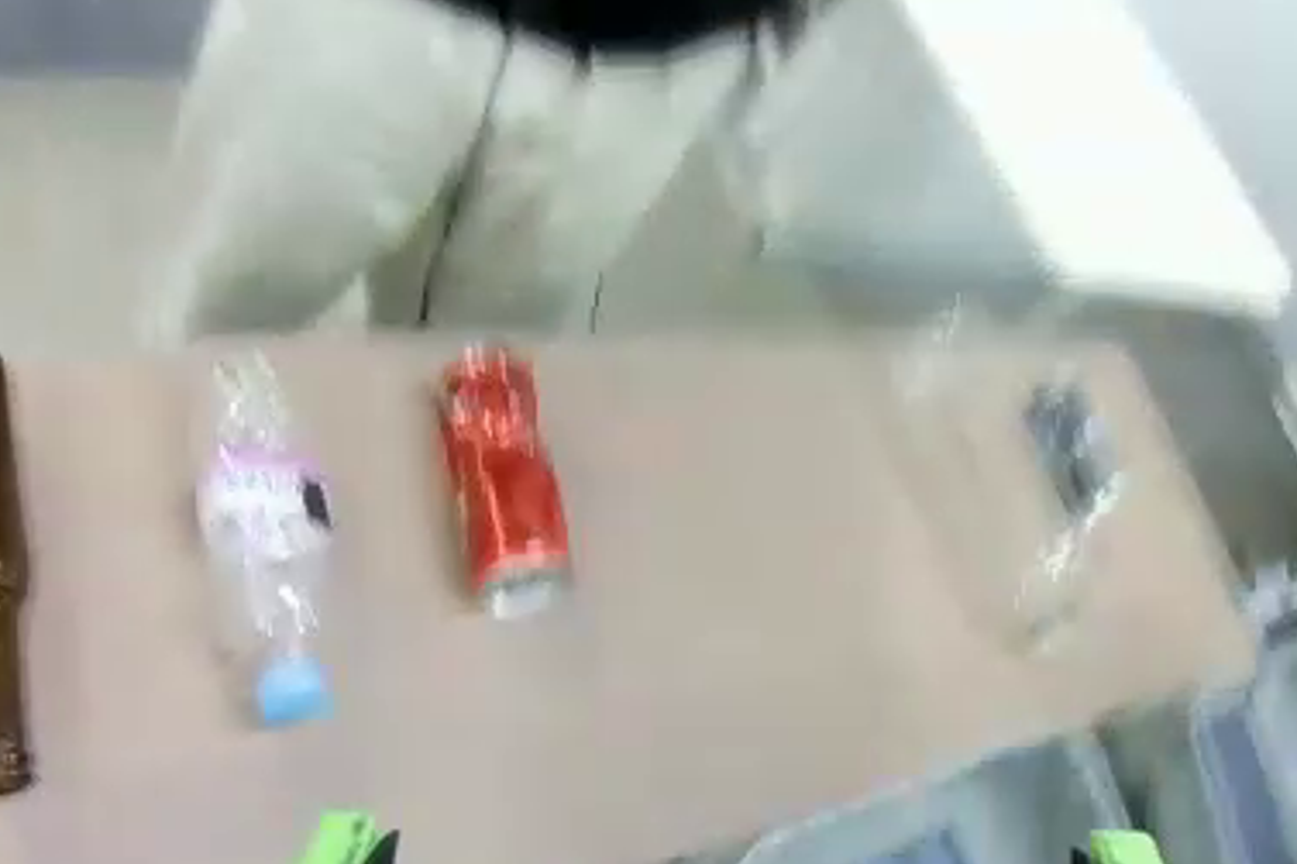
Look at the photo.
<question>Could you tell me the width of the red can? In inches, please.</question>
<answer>2.0 in</answer>
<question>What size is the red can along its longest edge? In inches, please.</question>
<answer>5.5 in</answer>
